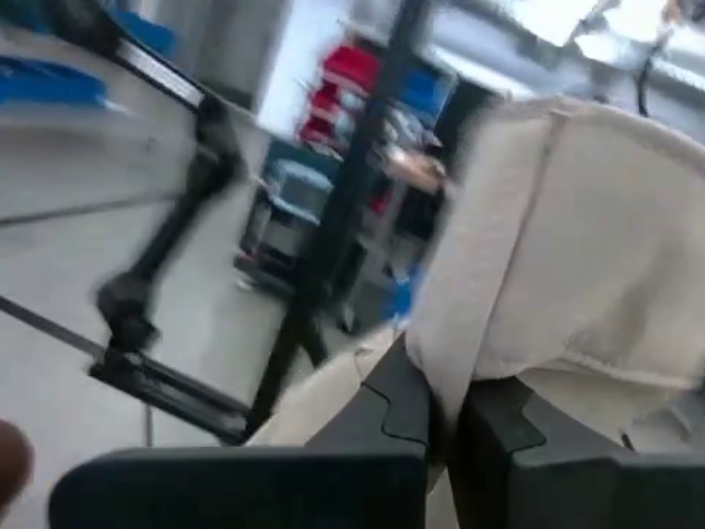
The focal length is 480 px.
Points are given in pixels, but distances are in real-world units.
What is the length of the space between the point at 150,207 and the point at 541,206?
3643 mm

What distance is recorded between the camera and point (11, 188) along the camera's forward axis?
9.554 feet

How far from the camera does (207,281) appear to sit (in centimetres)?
269.0

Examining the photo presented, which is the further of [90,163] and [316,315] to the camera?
[90,163]

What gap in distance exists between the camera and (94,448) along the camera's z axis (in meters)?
1.517

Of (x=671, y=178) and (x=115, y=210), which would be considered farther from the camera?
(x=115, y=210)

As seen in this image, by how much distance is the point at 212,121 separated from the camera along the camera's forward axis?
65.1cm

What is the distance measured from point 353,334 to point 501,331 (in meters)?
2.582

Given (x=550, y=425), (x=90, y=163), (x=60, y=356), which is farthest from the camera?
(x=90, y=163)

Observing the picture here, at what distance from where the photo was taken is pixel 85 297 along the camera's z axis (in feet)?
7.293

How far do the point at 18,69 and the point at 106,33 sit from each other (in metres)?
3.762

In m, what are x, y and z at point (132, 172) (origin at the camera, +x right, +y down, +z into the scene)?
(-1.732, -0.729, 3.899)

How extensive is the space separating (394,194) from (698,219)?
7.883 feet

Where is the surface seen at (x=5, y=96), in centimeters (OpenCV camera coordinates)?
(-243.5, -118.4, 351.3)

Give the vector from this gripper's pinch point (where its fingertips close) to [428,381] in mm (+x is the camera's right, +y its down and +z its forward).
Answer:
(-6, 0, -30)

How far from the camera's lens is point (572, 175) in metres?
0.079

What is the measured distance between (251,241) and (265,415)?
206.9 cm

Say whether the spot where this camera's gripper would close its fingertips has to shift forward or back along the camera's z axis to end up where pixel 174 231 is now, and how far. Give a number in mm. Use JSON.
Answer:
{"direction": "forward", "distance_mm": 605}

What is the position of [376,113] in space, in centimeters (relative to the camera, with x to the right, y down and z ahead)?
(2.8, -16.7, 52.7)

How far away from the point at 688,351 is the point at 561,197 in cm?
5.3

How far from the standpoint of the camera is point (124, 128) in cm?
470.6

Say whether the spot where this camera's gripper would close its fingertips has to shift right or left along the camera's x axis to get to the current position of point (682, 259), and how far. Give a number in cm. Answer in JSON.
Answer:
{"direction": "right", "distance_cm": 4.9}

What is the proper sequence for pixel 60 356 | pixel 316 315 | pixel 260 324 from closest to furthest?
pixel 316 315
pixel 60 356
pixel 260 324

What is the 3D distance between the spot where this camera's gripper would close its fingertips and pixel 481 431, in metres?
0.040

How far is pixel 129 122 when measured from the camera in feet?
15.740

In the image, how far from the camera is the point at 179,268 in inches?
107.41

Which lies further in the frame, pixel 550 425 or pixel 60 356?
pixel 60 356
